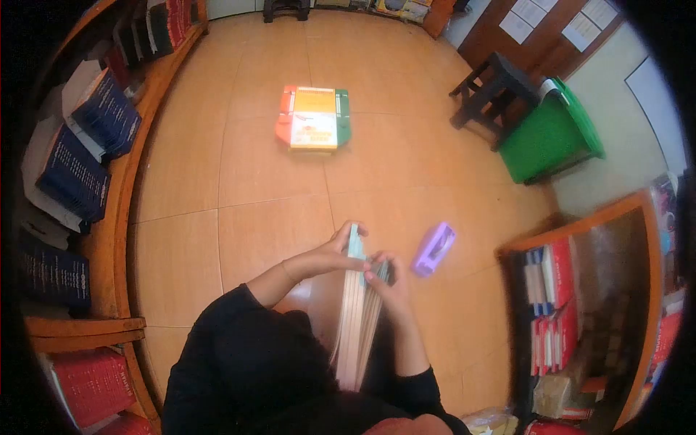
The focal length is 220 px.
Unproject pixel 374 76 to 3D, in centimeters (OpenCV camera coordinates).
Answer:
(12.3, -82.8, 103.3)

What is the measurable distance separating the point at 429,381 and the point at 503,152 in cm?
121.8

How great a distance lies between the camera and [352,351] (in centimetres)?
33.1

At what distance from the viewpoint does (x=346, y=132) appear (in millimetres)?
847

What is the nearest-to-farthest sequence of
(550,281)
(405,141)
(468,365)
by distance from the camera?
(550,281)
(468,365)
(405,141)

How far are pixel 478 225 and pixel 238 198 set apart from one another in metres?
0.985

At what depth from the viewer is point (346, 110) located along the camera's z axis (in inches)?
33.42

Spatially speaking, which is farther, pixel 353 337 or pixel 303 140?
pixel 303 140

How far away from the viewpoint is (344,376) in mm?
314

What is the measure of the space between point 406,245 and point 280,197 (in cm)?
48.4

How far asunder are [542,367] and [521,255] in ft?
1.766

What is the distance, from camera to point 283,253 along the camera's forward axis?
68.0 cm

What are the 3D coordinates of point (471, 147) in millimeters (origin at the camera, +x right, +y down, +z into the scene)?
(641, -416, 1027)

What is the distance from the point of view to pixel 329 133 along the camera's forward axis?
797 millimetres

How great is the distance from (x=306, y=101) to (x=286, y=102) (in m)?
0.087

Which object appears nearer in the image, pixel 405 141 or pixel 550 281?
pixel 550 281

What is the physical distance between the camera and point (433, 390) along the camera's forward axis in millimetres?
344

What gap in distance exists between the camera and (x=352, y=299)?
14.15 inches

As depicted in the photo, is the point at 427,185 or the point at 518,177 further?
the point at 518,177

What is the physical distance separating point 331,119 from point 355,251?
0.637m

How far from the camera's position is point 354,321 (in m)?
0.349

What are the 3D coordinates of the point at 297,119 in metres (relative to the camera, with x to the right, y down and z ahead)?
(-0.212, -0.411, 0.778)

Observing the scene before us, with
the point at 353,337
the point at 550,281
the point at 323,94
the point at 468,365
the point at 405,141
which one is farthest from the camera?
the point at 405,141
